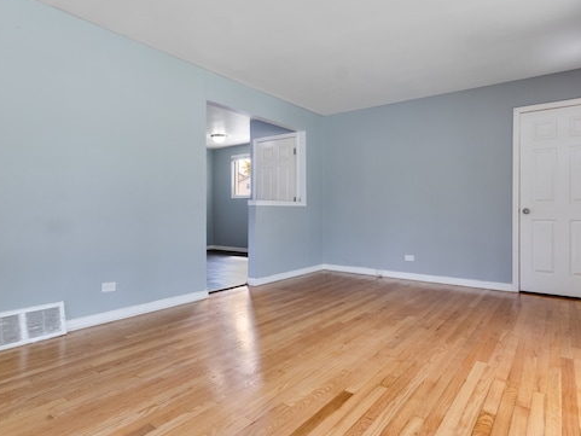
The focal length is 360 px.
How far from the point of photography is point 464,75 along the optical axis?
4.47 metres

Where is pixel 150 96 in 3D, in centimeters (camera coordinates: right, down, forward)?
(-139, -121, 342)

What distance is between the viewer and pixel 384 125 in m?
5.62

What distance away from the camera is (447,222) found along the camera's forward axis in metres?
5.16

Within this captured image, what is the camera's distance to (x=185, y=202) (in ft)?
12.4

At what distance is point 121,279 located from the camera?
319 centimetres

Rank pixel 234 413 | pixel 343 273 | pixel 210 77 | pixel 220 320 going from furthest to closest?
pixel 343 273
pixel 210 77
pixel 220 320
pixel 234 413

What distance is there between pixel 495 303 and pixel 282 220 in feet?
9.00

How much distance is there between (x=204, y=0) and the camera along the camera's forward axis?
269 centimetres

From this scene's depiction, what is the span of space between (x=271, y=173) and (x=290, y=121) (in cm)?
97

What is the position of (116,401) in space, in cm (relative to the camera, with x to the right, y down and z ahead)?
(-91, 96, 182)

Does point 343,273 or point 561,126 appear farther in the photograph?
point 343,273

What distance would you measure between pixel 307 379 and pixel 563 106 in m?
4.44

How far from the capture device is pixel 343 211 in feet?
19.6

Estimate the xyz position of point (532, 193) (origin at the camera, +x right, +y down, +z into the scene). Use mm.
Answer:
(2879, -297, 4655)

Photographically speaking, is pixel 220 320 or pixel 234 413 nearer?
pixel 234 413

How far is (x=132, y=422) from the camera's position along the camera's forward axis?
165 centimetres

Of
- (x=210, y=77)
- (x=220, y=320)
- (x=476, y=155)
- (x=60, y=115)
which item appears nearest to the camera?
(x=60, y=115)

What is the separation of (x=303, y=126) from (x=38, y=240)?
4101 mm

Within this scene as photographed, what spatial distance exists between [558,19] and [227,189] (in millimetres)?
7221

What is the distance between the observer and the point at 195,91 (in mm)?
3871

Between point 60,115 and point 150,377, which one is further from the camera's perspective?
point 60,115

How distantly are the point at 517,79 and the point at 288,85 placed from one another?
9.14 ft
